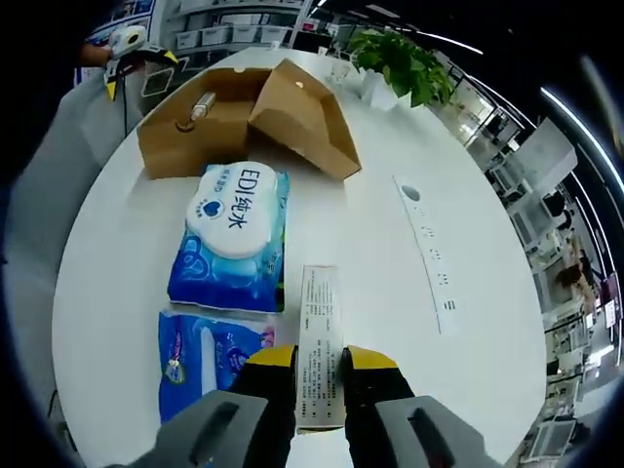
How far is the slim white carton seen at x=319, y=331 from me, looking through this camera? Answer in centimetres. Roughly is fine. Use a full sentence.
The camera sees the slim white carton seen at x=319, y=331 at a depth of 12 centimetres.
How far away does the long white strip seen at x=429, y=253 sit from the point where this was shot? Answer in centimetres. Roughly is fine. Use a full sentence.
Looking through the camera, the long white strip seen at x=429, y=253 is about 29 centimetres away.
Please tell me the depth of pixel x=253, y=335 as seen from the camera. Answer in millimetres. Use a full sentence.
From where the picture was taken, pixel x=253, y=335 is about 132 millimetres away.
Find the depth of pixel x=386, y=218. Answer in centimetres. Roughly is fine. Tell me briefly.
Looking through the camera, pixel x=386, y=218 is about 30 centimetres away.
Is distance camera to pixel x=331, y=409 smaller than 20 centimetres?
Yep
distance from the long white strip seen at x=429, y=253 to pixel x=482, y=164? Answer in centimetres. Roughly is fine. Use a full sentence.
The real-world distance between the long white strip seen at x=429, y=253 and pixel x=482, y=164 is approximately 470 centimetres.
